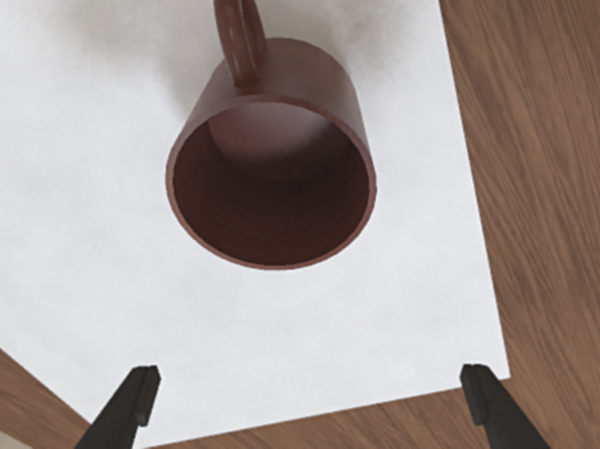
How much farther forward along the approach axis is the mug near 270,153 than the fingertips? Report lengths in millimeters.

Roughly 140 millimeters.

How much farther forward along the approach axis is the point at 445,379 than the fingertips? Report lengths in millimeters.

Roughly 142 millimeters.

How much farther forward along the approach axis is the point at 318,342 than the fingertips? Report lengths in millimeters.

Roughly 143 millimeters.

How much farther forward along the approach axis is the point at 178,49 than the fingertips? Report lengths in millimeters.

Roughly 145 millimeters.

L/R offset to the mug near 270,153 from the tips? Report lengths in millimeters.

21 millimeters left.

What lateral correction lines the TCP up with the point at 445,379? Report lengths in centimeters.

11.9 centimeters right.

